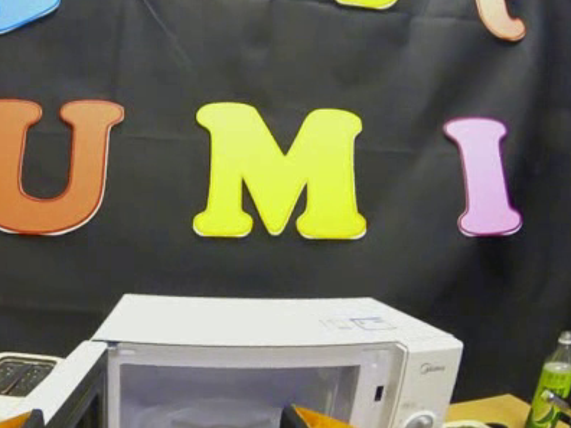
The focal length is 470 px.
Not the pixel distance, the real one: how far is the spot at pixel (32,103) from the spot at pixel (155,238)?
38.3 cm.

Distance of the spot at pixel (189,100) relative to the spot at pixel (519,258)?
79.4 cm.

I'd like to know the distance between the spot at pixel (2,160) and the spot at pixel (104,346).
54.3 cm.

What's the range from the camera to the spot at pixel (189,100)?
84.3 cm.

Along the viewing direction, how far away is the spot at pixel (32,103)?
75.7 cm.

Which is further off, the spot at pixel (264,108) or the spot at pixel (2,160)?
The spot at pixel (264,108).

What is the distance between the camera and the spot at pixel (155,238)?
79.9 cm.

